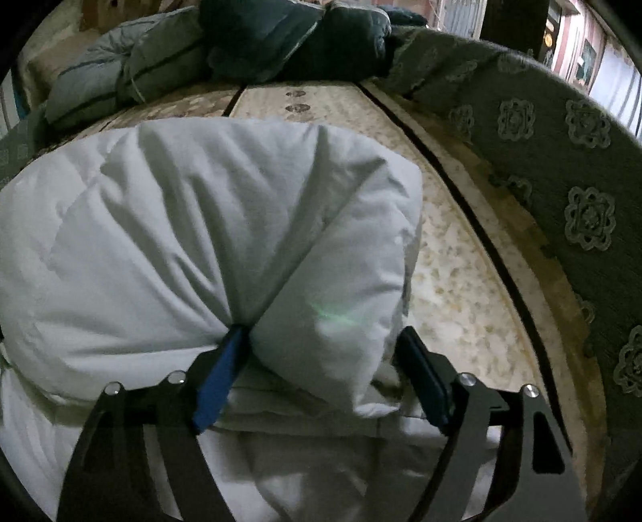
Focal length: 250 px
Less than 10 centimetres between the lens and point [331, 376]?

Yes.

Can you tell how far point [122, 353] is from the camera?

7.9 centimetres, roughly.

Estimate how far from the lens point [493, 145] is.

Its depth is about 27.0 centimetres.

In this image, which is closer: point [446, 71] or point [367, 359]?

Closer: point [367, 359]

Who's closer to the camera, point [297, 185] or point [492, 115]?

Closer: point [297, 185]

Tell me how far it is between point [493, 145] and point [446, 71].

Best guess: 20.7 centimetres.

